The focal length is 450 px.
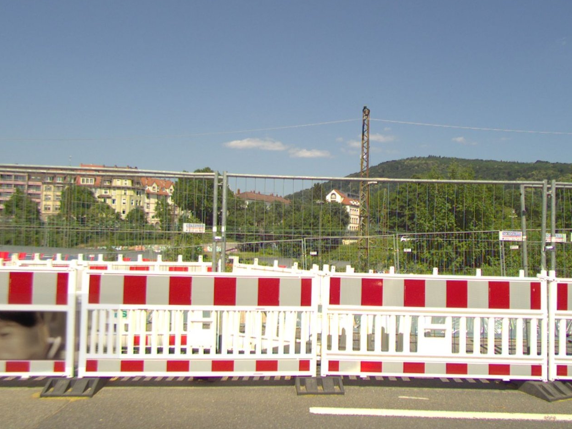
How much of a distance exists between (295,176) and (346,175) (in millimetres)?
540

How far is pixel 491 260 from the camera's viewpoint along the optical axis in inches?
802

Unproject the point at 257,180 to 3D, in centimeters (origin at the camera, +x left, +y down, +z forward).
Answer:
(30, -34, 478)

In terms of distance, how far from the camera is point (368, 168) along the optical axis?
31.3 meters

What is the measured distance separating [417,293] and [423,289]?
1.91m

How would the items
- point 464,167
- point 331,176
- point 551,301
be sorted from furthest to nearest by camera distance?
point 464,167 → point 551,301 → point 331,176

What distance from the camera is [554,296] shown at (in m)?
13.0

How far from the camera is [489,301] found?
1367cm

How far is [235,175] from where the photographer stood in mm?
4778

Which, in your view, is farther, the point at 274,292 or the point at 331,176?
the point at 274,292

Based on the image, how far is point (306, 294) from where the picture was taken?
1592cm

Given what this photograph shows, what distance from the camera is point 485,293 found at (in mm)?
13958

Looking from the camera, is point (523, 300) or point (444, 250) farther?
point (444, 250)

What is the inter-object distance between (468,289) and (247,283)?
36.1 ft

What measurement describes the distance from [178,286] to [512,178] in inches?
844

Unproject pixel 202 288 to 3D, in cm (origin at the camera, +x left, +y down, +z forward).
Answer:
(406, 350, 2238)

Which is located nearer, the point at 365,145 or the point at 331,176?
the point at 331,176

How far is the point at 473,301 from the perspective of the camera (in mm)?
13829

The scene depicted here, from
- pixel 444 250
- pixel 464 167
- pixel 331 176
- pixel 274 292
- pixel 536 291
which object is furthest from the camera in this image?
pixel 464 167

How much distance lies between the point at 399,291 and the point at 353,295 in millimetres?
1615

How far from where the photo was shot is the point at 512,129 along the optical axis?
2856 centimetres

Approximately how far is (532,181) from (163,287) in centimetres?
2197

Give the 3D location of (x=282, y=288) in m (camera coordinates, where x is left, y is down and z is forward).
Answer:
(0.16, 3.26, 20.80)
